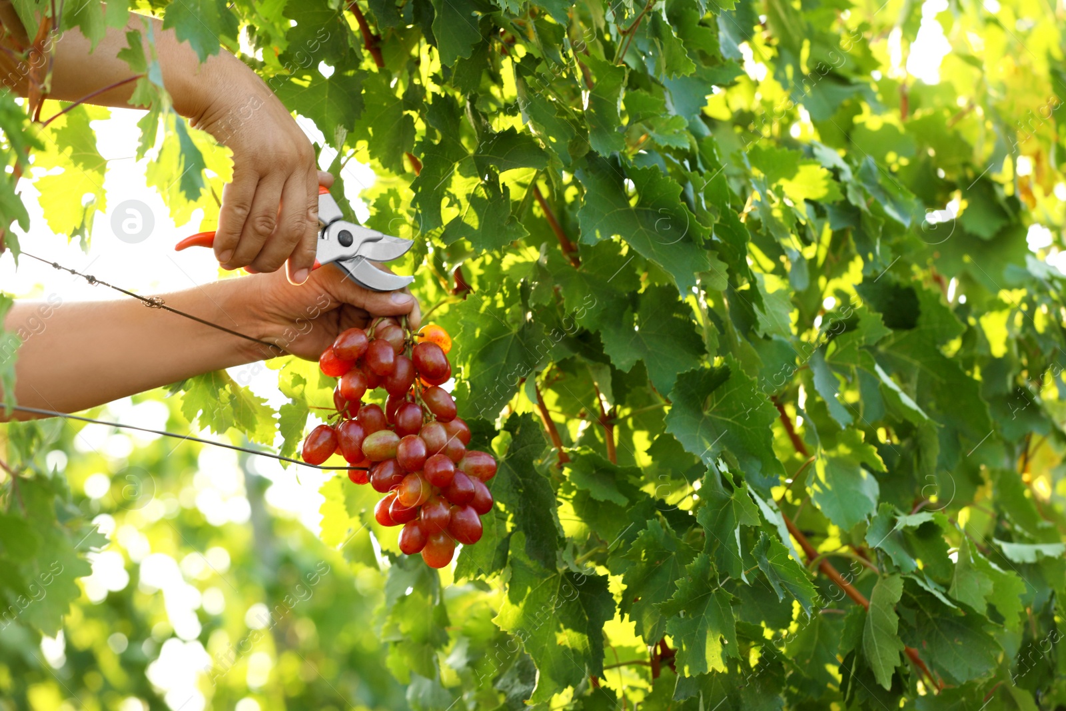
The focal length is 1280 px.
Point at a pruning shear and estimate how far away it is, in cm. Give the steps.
Location: (344, 247)
Edges: (180, 241), (404, 254)
Size in the image = √((404 − 180)² + (254 − 241)²) = 224 px
True size ≈ 18.1 cm
Distance from the camera = focal length × true size / size in the image = 1280 × 18.1 / 224 = 103.4 cm
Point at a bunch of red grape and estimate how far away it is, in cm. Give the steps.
Location: (405, 438)
Edges: (358, 330), (454, 554)
Size in the image = √((454 − 358)² + (554 − 330)²) = 244 px
True size ≈ 19.4 cm
Distance from the camera = focal length × true size / size in the image = 1280 × 19.4 / 244 = 101.8 cm
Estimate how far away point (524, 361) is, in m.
1.15
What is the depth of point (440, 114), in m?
1.10
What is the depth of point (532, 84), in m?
1.07
